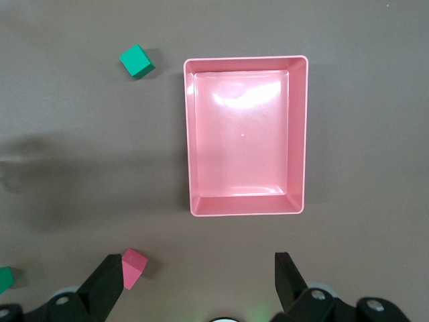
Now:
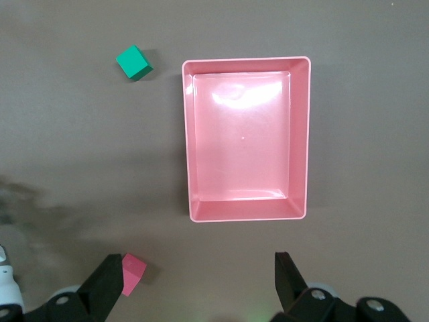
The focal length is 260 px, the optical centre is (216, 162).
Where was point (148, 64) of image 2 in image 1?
[150, 63]
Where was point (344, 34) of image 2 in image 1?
[341, 34]
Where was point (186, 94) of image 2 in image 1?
[187, 93]
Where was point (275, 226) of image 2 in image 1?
[273, 222]
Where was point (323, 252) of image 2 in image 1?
[320, 247]
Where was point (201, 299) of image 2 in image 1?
[201, 293]
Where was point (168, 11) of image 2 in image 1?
[170, 12]
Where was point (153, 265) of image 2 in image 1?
[154, 260]
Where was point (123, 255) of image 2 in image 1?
[123, 252]
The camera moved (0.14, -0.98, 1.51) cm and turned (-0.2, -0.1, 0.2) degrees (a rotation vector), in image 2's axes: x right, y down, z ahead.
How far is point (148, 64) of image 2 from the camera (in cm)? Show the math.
Same point in image 1: (150, 63)
Lens distortion: small
With the camera's turn undone = (150, 63) rotated by (0.2, 0.1, -0.2) degrees = (150, 62)
Parallax in x = 150 − 148 = 2 px, too small to triangulate
Estimated depth ≈ 53.6 cm
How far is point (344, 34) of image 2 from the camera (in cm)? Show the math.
Same point in image 1: (341, 34)
Lens distortion: small
With the camera's turn undone = (341, 34) rotated by (0.2, 0.1, -0.2) degrees = (341, 32)
Parallax in x = 341 − 344 = -3 px, too small to triangulate
Estimated depth ≈ 56.2 cm
